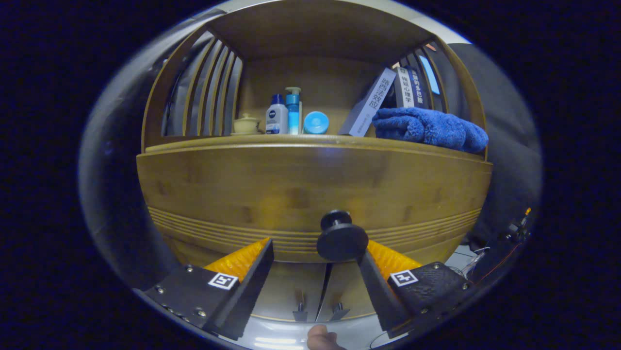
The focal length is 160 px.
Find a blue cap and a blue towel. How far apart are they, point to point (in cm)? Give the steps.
Blue cap: at (316, 120), depth ~ 17.8 cm
Blue towel: at (430, 127), depth ~ 13.6 cm
Difference in the image plane ~ 13.1 cm
Depth difference = 17.8 - 13.6 = 4.2 cm
Distance = sqrt(difference in the image plane**2 + depth difference**2) = sqrt(13.1**2 + 4.2**2) = 13.8 cm
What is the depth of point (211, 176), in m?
0.12
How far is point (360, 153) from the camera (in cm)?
12.7
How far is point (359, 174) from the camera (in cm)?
13.3
